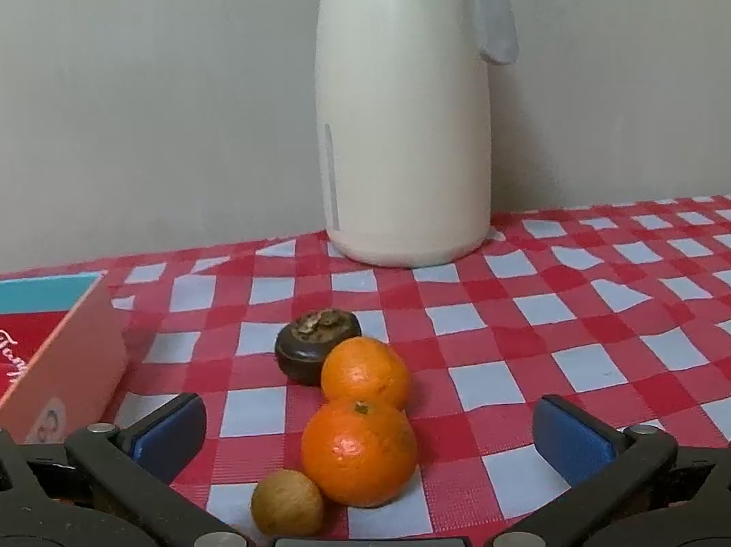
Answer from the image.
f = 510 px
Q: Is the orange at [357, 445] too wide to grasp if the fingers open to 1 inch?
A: Yes.
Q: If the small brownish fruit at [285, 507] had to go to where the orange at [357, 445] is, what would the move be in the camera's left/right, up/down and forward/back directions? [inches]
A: 0.9 inches right / 0.7 inches up / 0.5 inches forward.
